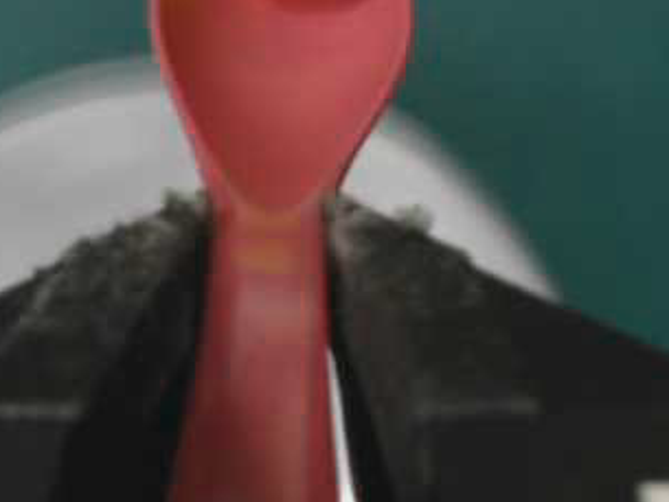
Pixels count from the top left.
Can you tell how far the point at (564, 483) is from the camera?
Roughly 82 millimeters.
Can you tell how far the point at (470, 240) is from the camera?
Roughly 282 millimeters.
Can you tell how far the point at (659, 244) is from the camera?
Roughly 357 millimeters.
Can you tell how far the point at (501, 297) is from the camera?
Roughly 116 millimeters.
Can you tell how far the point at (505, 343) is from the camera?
Roughly 104 millimeters.
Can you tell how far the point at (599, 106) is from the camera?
Roughly 370 millimeters.
